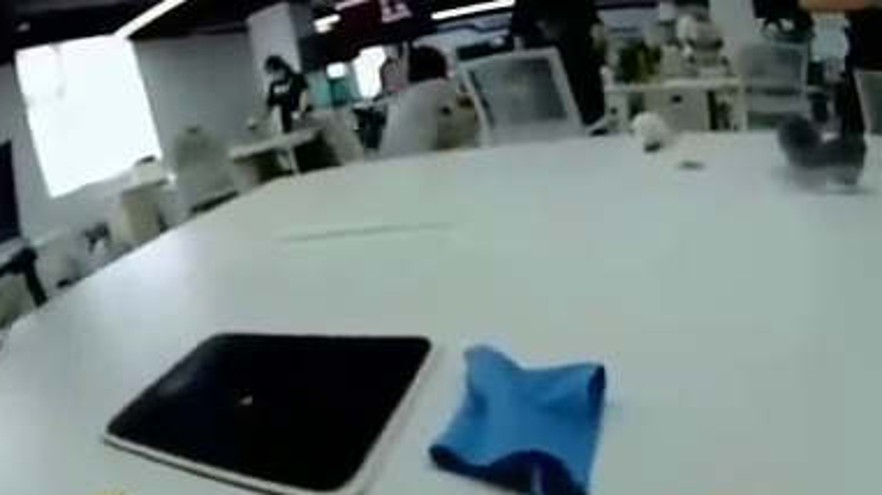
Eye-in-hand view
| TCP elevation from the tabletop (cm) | 9 |
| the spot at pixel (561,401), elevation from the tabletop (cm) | 2 |
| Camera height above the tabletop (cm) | 19 |
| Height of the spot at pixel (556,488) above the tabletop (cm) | 0 |
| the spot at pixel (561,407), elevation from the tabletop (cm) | 2 |
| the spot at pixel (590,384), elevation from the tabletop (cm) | 2 |
